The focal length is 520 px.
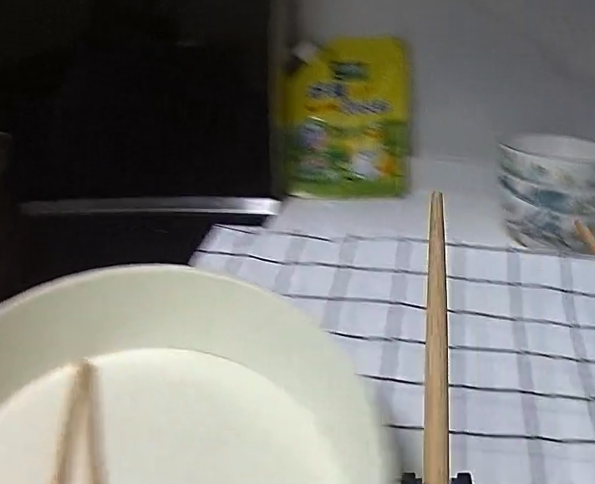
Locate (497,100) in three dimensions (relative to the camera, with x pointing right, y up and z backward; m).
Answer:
(0.200, 0.158, -0.502)

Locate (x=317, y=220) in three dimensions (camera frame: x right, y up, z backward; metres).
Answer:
(0.019, 0.022, -0.515)

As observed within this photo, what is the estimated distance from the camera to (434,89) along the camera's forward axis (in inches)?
20.38

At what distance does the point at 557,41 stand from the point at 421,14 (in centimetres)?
14.1

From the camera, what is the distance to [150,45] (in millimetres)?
488

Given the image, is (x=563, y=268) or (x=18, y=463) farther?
(x=563, y=268)

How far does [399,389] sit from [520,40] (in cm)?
37.9

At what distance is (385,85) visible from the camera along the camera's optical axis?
519 mm

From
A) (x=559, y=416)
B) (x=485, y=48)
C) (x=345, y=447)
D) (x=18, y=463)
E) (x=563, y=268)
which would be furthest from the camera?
(x=485, y=48)

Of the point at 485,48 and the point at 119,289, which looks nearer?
the point at 119,289

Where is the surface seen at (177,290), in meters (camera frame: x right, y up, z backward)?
(-0.073, -0.026, -0.305)

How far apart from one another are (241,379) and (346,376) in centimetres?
9.5

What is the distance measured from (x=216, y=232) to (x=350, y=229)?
12.7 centimetres

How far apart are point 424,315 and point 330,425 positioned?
0.151m

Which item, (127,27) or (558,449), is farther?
(127,27)

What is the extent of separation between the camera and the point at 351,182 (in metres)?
0.546

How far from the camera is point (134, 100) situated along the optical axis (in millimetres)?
523

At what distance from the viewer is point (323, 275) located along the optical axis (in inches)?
16.35

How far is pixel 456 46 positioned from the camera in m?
0.490

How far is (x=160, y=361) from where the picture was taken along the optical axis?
0.314 meters

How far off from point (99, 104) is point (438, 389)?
0.522m

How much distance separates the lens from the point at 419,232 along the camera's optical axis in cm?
48.7

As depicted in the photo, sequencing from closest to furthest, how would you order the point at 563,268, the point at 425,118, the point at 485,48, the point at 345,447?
the point at 345,447 → the point at 563,268 → the point at 485,48 → the point at 425,118
